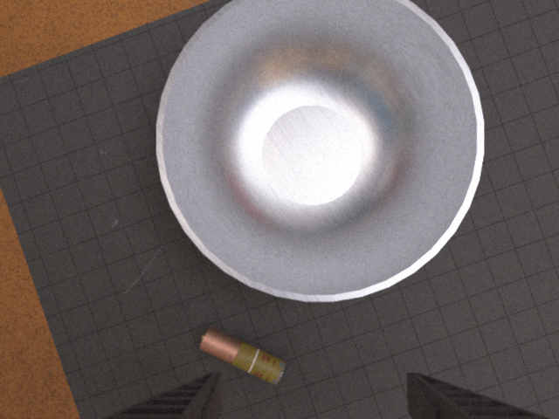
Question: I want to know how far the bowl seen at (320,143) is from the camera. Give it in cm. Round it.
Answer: ~22 cm

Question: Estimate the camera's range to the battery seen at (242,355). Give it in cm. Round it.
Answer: ~21 cm

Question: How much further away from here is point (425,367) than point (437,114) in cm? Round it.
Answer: ~3 cm

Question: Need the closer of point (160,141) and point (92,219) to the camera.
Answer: Point (160,141)

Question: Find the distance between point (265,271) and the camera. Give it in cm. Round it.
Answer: ~19 cm

